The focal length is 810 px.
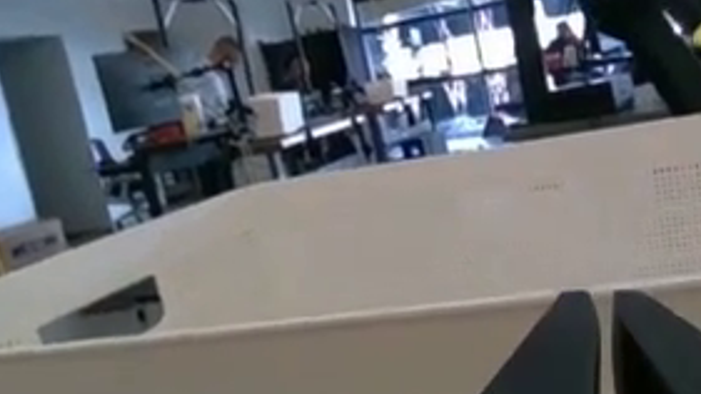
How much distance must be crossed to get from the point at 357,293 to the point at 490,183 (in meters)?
0.109

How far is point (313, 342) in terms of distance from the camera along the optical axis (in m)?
0.203

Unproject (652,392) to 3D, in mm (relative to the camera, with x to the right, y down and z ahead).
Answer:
(31, 20, 79)

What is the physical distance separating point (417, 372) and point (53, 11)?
6004 millimetres

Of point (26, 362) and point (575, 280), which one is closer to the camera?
point (26, 362)

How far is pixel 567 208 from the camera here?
45.1cm

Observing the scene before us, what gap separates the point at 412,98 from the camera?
5.212 meters

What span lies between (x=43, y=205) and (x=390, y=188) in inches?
214.58

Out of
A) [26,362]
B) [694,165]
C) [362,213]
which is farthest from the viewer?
[362,213]

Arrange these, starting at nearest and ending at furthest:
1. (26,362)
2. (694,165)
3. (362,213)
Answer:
1. (26,362)
2. (694,165)
3. (362,213)

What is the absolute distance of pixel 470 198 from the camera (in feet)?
1.557

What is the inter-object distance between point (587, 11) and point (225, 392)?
68.2cm

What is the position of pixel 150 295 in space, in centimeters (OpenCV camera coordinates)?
(-10.3, 5.2, 46.5)

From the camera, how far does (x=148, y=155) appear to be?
14.373ft

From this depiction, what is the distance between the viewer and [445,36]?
5.291 meters

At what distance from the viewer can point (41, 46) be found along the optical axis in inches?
220.78

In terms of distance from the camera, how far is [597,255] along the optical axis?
0.448 metres

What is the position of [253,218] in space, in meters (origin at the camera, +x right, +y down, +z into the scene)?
(-0.057, 0.013, 0.523)

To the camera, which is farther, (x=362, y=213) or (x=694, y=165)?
(x=362, y=213)

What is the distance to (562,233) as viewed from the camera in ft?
1.491

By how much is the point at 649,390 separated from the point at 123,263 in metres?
0.384

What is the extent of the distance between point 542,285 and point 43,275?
0.256 meters
